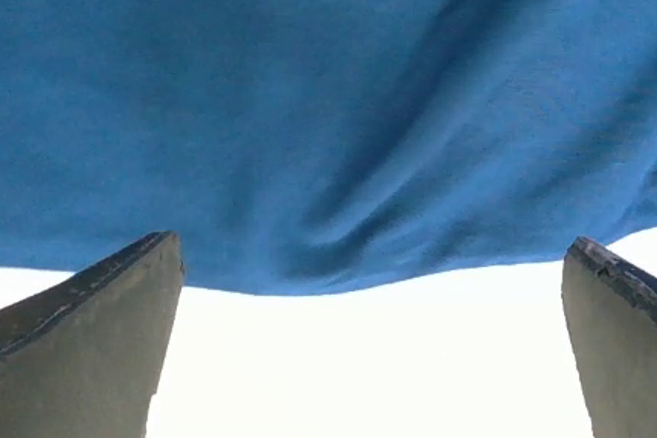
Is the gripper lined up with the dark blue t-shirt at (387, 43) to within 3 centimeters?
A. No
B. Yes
B
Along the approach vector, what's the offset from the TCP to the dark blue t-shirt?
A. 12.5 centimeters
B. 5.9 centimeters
B
